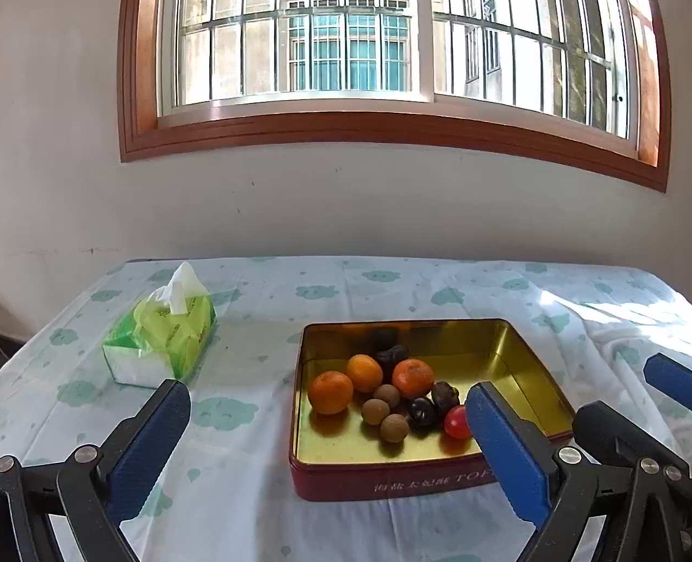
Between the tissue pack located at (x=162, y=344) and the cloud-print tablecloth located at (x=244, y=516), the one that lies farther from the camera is the tissue pack.
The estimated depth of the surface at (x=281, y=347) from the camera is 15 inches.
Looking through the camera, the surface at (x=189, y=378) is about 13 inches away.
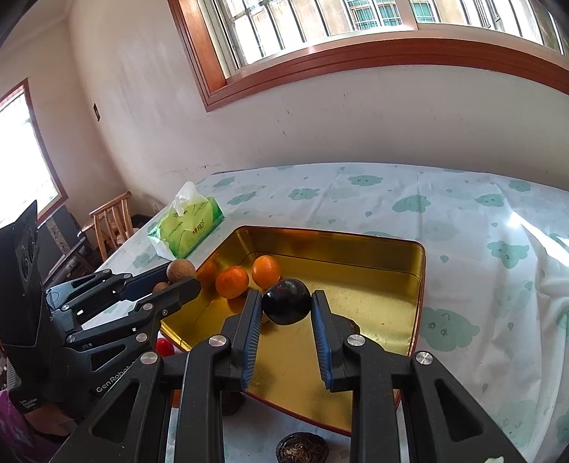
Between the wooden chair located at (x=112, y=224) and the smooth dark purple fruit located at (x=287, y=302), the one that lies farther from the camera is the wooden chair.
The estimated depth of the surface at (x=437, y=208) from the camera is 12 inches.
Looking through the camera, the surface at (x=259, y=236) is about 12 inches away.
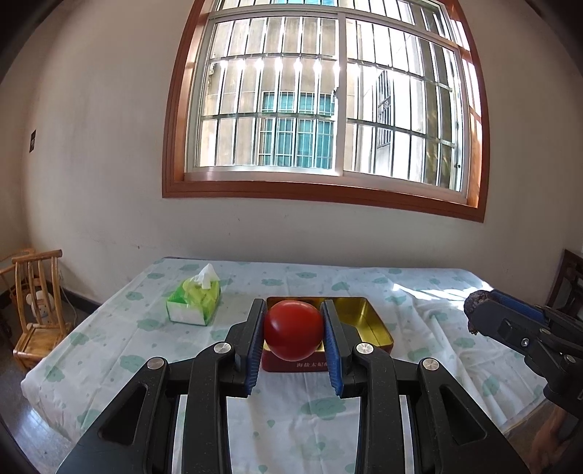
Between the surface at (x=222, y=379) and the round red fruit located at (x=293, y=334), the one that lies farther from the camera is the round red fruit located at (x=293, y=334).
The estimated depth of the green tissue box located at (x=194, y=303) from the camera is 17 inches.
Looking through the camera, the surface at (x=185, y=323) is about 17 inches away.
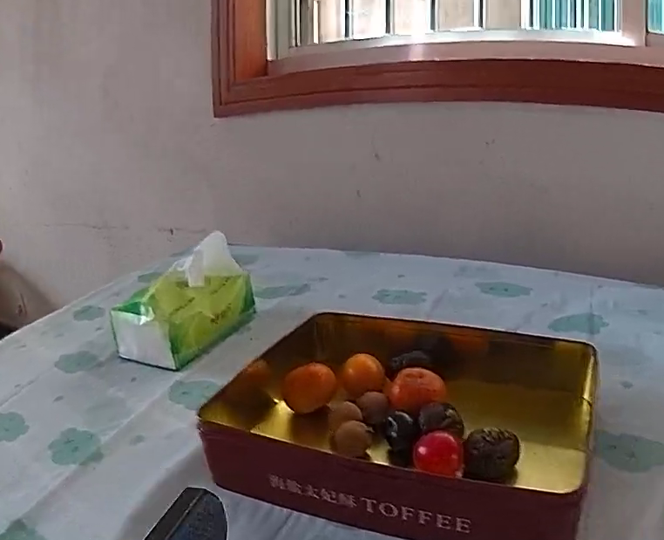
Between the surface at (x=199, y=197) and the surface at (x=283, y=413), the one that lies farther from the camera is the surface at (x=199, y=197).
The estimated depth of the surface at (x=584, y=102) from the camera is 26 inches.
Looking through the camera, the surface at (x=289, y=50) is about 42 inches away.
